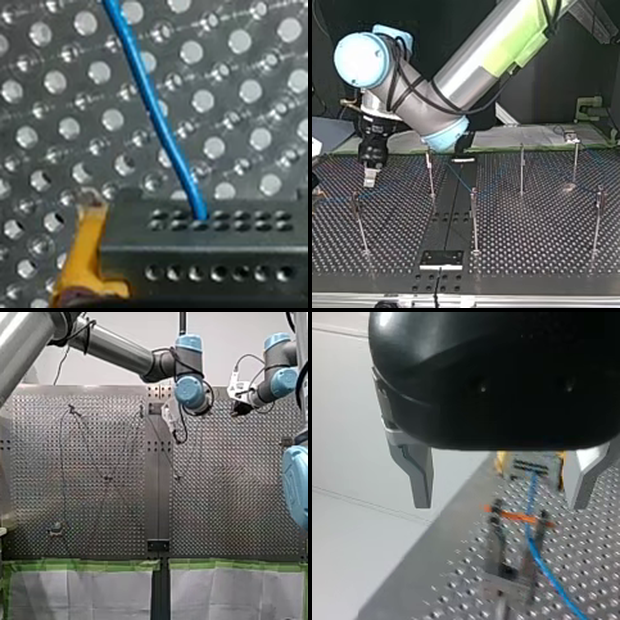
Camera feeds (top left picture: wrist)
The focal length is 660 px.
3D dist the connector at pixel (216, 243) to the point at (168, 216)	1.3 cm
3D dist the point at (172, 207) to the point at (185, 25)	15.4 cm
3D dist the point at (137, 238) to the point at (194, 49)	16.1 cm
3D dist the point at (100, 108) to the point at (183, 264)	17.5 cm
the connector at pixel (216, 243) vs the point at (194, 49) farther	the point at (194, 49)
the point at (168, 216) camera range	12.5 cm
